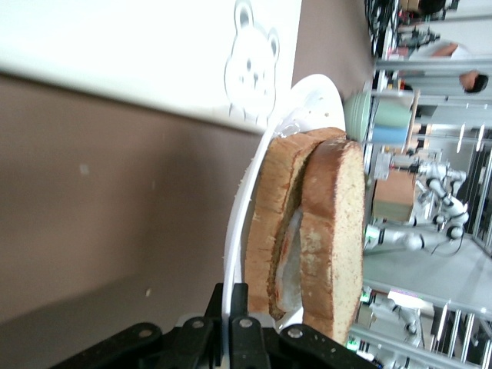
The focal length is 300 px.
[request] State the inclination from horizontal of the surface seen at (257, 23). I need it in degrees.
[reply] About 0 deg.
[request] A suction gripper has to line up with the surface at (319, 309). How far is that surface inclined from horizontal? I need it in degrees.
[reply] About 89 deg.
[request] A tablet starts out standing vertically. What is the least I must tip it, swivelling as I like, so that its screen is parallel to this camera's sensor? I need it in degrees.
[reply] About 26 deg.
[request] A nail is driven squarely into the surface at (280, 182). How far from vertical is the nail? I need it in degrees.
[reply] About 86 deg.
